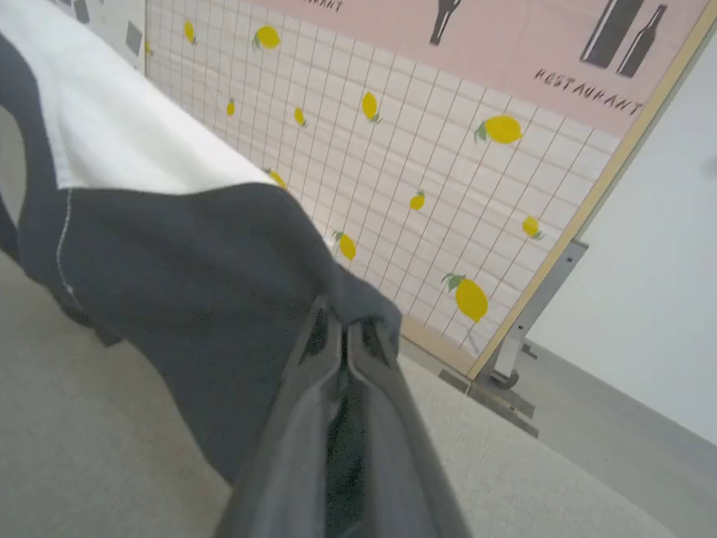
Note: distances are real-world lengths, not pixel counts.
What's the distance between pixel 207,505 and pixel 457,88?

79.3 cm

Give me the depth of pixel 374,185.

96.2 cm

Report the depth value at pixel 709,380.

93.1 cm

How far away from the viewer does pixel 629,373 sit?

101.7 cm

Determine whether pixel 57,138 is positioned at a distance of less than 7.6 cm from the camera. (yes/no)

No

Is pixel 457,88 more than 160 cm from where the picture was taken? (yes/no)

No

